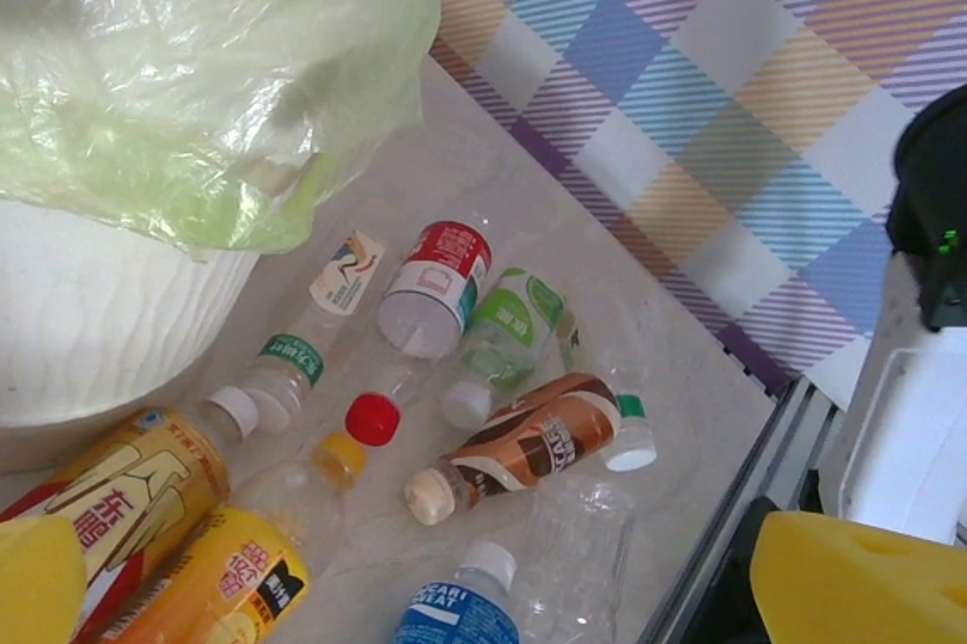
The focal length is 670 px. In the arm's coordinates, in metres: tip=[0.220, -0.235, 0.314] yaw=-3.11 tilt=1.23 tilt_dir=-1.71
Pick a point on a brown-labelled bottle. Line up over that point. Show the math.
Brown-labelled bottle: at (532, 445)
Where the gripper would land: below the picture
Gap right in the picture ≈ 0.196 m
Gap up in the picture ≈ 0.186 m
Picture right, in the arm's axes = (cos(yaw), sin(yaw)) = (cos(-3.11), sin(-3.11)) = (-1.000, -0.032)
Picture up, in the arm's axes = (-sin(yaw), cos(yaw)) = (0.032, -1.000)
Move = gap right · picture right + gap up · picture up = 0.196 · (-1.000, -0.032) + 0.186 · (0.032, -1.000) = (-0.190, -0.192) m
Goal = tip + move = (0.220, -0.235) + (-0.190, -0.192) = (0.030, -0.427) m
Length of the move = √((-0.190)² + (-0.192)²) = 0.270 m
Lined up to begin with (within 0.02 m)? 0.270 ≥ 0.02, so no
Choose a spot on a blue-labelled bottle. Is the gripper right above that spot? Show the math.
Blue-labelled bottle: at (456, 636)
Where the gripper would land: below the picture
Gap right in the picture ≈ 0.129 m
Gap up in the picture ≈ 0.062 m
Picture right, in the arm's axes = (cos(yaw), sin(yaw)) = (cos(-3.11), sin(-3.11)) = (-1.000, -0.032)
Picture up, in the arm's axes = (-sin(yaw), cos(yaw)) = (0.032, -1.000)
Move = gap right · picture right + gap up · picture up = 0.129 · (-1.000, -0.032) + 0.062 · (0.032, -1.000) = (-0.127, -0.066) m
Goal = tip + move = (0.220, -0.235) + (-0.127, -0.066) = (0.093, -0.301) m
Length of the move = √((-0.127)² + (-0.066)²) = 0.143 m
Lined up (within 0.02 m)? 0.143 ≥ 0.02, so no
